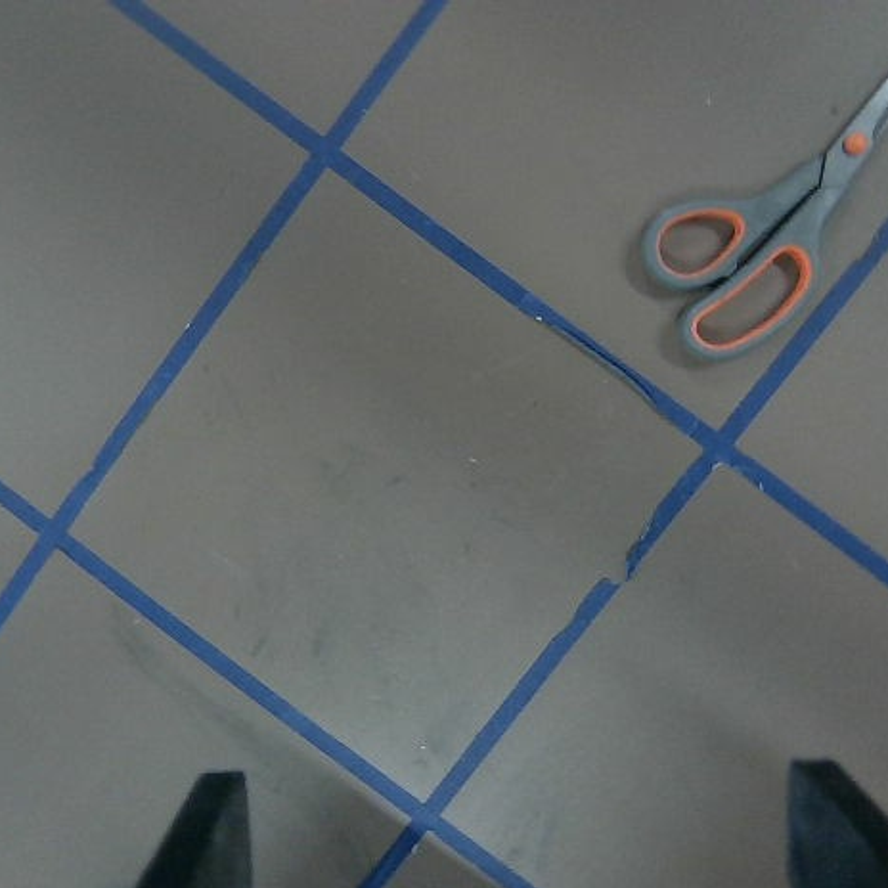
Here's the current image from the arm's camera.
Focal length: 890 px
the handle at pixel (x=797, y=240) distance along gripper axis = 274 mm
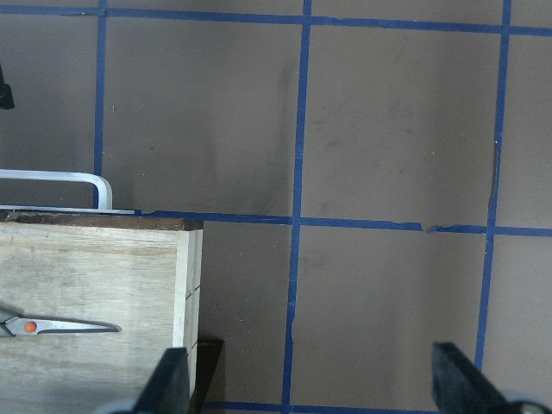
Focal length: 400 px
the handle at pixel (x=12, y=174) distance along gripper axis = 187 mm
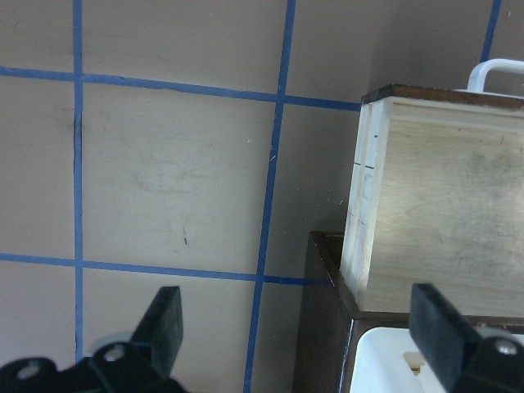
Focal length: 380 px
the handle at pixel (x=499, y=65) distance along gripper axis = 190 mm
